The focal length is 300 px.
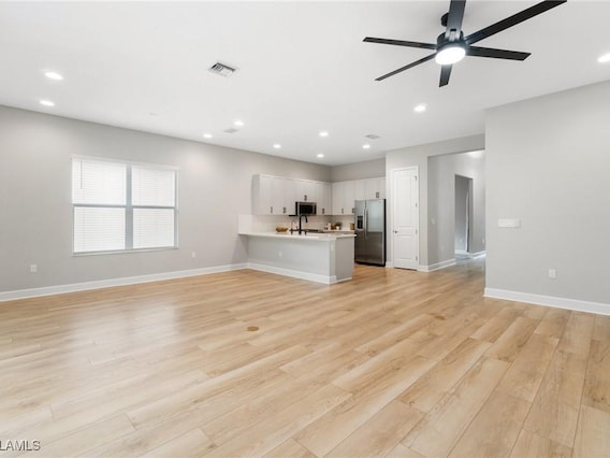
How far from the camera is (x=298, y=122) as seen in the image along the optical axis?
530 cm

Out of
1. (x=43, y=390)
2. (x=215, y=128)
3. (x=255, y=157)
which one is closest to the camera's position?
(x=43, y=390)

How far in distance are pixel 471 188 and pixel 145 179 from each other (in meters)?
8.99

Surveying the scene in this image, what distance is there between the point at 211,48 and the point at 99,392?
3.14 meters

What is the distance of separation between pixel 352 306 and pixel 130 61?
3979 mm

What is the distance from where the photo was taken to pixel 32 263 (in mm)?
4784

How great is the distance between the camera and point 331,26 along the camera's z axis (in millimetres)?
2665

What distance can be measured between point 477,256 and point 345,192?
4.58 metres

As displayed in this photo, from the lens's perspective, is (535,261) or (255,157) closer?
(535,261)

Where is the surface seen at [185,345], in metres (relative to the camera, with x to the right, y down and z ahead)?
(-1.16, 1.13, 2.90)

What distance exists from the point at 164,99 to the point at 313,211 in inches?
199

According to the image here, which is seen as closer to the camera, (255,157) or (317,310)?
(317,310)

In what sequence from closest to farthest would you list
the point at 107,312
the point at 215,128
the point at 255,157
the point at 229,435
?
the point at 229,435
the point at 107,312
the point at 215,128
the point at 255,157

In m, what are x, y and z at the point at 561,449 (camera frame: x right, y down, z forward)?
(1.34, 1.16, 1.54)

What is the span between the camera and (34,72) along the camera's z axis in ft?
11.6

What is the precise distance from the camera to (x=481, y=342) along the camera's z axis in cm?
292

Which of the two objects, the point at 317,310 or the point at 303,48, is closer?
the point at 303,48

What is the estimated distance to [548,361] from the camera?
2504 millimetres

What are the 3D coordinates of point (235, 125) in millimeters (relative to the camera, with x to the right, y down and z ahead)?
(-1264, -1897, 5481)

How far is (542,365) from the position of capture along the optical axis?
96.4 inches

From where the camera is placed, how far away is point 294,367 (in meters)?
2.45

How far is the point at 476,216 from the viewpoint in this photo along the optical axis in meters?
9.48

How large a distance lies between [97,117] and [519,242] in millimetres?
7005
